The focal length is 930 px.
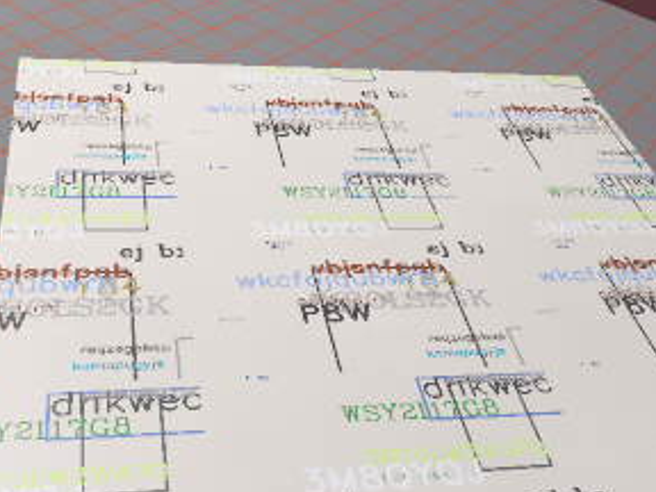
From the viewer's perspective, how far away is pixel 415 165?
30.2 centimetres

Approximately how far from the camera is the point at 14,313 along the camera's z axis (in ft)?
0.737

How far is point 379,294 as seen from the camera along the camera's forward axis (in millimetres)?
250

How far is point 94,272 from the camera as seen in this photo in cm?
24.0

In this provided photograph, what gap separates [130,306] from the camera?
233 mm

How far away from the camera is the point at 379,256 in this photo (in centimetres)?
26.3

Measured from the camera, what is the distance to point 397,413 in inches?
8.60

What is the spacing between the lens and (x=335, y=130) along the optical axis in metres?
0.311
